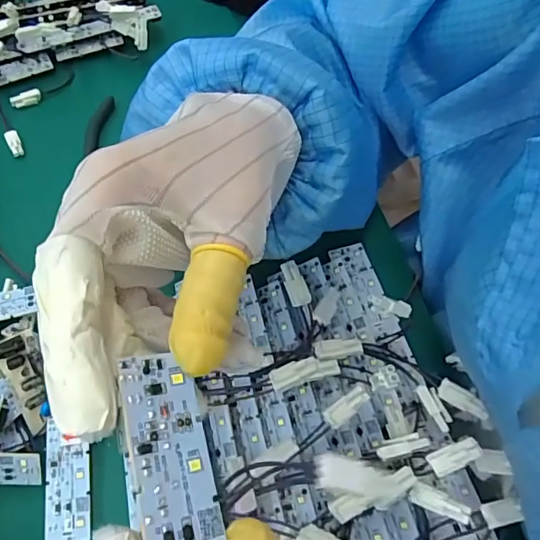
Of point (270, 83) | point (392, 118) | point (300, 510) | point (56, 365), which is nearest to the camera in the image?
point (56, 365)

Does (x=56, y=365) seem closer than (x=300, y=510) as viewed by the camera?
Yes

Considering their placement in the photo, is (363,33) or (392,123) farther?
(392,123)

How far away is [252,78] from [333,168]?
0.052 metres

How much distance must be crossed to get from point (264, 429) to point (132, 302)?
154mm

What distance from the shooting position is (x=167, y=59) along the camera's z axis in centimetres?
22.4

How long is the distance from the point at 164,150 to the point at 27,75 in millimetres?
340

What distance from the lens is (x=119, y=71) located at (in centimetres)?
43.4

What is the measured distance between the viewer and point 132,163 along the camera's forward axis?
157mm

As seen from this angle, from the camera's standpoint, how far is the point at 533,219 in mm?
224

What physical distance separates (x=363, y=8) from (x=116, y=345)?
260mm

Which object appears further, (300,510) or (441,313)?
(441,313)

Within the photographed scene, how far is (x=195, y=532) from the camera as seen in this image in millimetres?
135

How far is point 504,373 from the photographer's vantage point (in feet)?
0.717

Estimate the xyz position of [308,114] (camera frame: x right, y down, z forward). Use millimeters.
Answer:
(15, -65, 211)

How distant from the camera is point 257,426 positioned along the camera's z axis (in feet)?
0.995

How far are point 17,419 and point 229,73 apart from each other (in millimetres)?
231

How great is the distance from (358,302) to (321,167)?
0.146 m

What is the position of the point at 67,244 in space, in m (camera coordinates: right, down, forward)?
(-0.059, -0.007, 0.138)

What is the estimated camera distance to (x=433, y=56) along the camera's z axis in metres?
0.307

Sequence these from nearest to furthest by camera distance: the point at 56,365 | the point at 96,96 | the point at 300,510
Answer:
the point at 56,365
the point at 300,510
the point at 96,96

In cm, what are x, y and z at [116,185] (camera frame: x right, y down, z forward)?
(-4.9, -2.7, 15.3)

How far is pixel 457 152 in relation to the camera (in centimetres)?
32.2
